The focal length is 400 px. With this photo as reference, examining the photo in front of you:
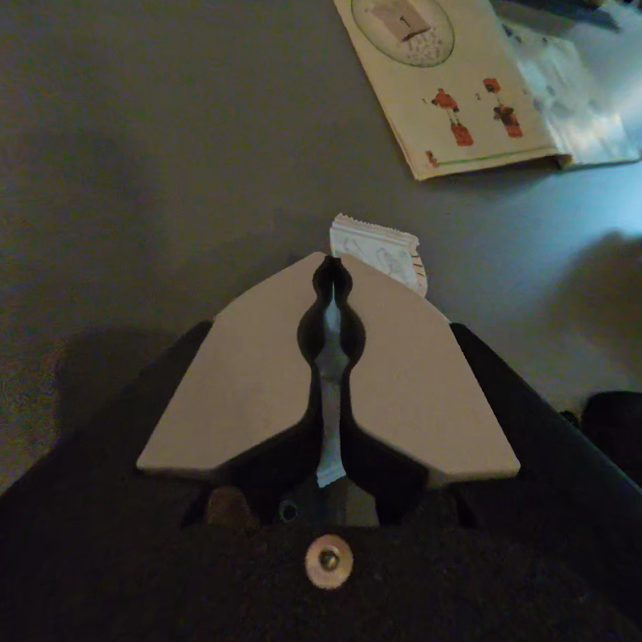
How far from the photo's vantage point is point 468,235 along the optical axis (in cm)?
25.6

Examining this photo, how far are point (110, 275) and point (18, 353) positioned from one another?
3.8 centimetres

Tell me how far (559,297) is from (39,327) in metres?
0.30

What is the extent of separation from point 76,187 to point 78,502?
13.7 cm

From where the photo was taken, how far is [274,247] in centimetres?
18.8

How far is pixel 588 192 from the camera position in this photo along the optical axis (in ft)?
1.16

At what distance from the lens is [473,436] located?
7.0 cm

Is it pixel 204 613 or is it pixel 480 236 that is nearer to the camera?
pixel 204 613

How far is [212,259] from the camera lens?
173 millimetres

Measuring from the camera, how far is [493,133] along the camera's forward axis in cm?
27.9

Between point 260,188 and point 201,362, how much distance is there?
5.20 inches

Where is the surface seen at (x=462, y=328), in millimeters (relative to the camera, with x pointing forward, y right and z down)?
(95, 34, 1)

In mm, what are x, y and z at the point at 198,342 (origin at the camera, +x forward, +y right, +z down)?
(91, -27, 4)

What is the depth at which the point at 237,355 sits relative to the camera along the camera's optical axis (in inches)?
3.42

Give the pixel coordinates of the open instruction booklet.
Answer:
(452, 78)

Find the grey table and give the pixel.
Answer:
(118, 119)

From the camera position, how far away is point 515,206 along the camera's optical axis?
291 mm

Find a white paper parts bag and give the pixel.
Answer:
(375, 256)
